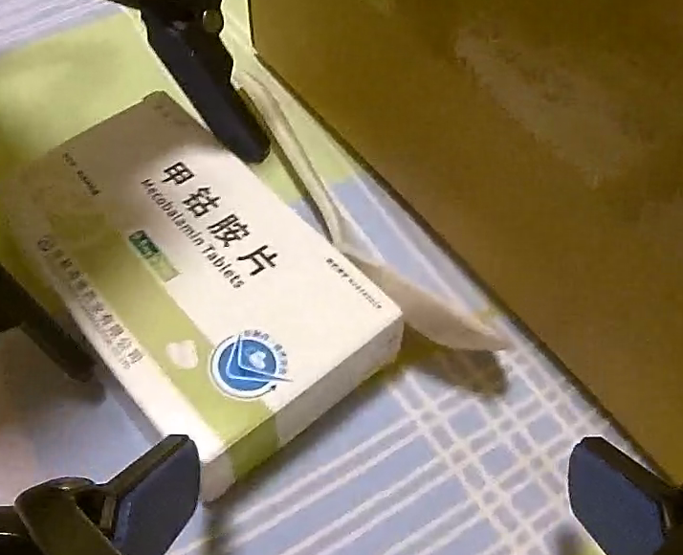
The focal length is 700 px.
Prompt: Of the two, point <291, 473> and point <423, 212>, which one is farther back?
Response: It would be point <423, 212>.

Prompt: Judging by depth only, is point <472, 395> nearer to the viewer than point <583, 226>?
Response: No

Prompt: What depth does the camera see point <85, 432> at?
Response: I'd say 20 cm.

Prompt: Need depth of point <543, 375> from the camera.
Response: Estimated at 21 cm.

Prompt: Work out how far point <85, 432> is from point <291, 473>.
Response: It's about 6 cm.

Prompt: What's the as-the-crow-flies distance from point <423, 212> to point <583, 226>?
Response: Approximately 7 cm.

